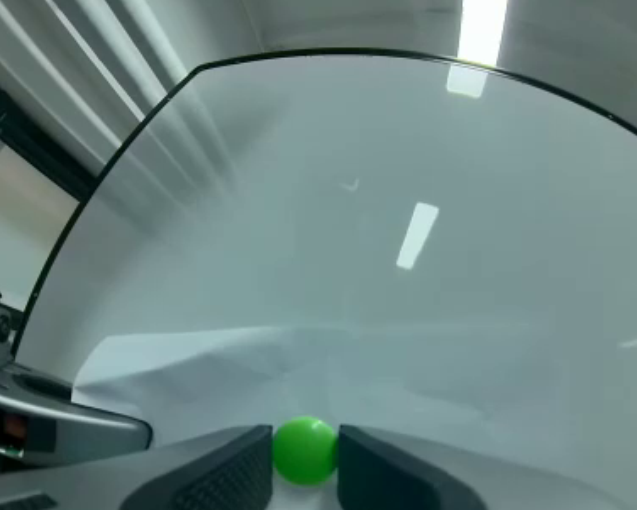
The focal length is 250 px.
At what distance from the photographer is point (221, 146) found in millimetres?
254

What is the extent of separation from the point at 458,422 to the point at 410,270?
0.092 metres

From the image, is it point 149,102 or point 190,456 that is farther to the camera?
point 149,102

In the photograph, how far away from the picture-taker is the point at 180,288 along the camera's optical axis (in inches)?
6.98

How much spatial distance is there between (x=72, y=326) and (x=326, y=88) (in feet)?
1.203

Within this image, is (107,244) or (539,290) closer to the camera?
(539,290)

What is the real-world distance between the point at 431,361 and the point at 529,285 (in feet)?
0.276

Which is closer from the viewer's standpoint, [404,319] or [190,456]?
[190,456]

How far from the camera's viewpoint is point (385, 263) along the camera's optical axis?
161 mm

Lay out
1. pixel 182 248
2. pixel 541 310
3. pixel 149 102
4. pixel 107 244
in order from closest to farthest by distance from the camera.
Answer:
pixel 541 310
pixel 182 248
pixel 107 244
pixel 149 102

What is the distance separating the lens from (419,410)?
0.376ft

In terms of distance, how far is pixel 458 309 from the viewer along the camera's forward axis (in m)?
0.139

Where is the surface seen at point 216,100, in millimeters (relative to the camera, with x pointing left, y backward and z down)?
(133, -313, -211)

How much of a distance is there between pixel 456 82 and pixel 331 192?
0.722ft

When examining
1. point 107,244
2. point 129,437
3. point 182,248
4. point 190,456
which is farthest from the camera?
point 107,244

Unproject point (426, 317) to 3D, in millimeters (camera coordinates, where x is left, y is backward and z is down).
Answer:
(-63, -139, 35)

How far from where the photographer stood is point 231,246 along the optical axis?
0.187 m

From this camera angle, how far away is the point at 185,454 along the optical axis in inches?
2.40

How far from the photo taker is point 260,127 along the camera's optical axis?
0.257 m

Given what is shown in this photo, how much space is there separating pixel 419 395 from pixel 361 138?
206 mm

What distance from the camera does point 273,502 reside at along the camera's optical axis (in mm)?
98

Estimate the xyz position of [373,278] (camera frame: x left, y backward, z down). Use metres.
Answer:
(-0.034, -0.157, 0.014)

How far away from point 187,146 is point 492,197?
0.304m
